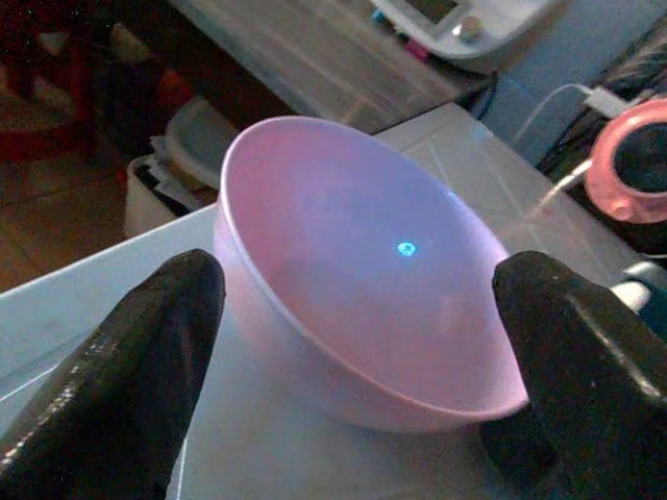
Operator: Which is further into the scene, point (655,153) or the pink bowl at (365,281)?
Robot: point (655,153)
Operator: From the camera, how far is point (575,474)?
Robot: 70 mm
Operator: Compute the norm of the vector from point (50,138) to the pink bowl at (365,281).
Robot: 1021 mm
